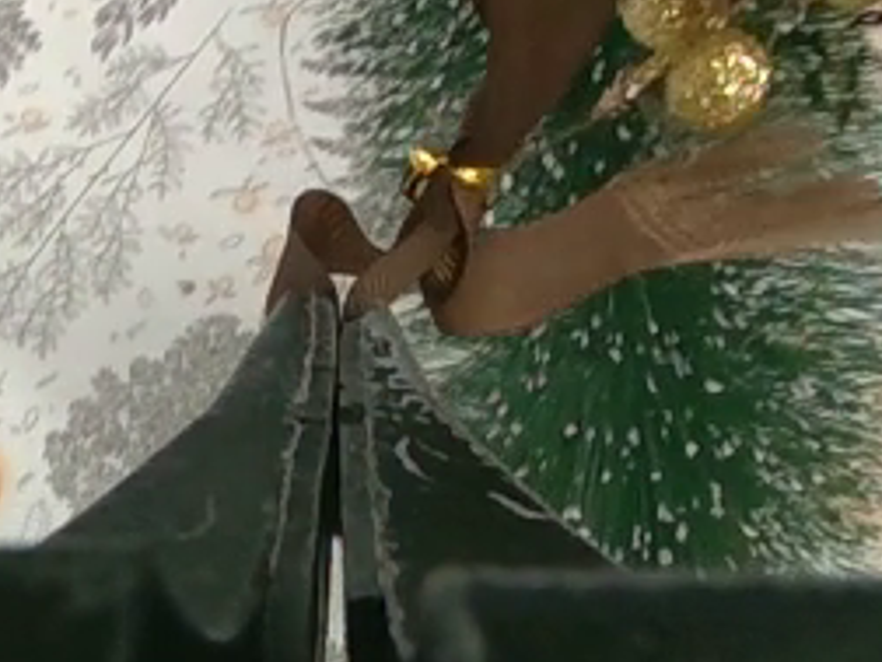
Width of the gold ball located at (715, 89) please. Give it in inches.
0.5
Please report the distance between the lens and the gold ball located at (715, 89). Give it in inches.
6.8
